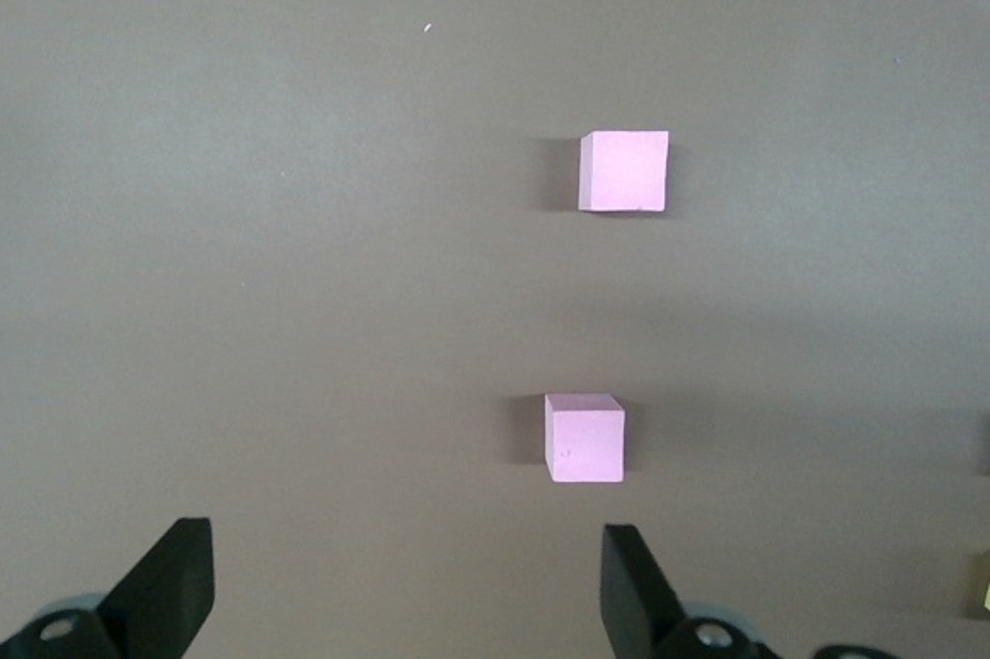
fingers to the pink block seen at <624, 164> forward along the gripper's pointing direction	15 inches
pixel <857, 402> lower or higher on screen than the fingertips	higher
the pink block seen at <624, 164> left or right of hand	right
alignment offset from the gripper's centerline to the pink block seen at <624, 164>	6 inches to the right / 6 inches up
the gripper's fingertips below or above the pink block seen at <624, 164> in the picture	below
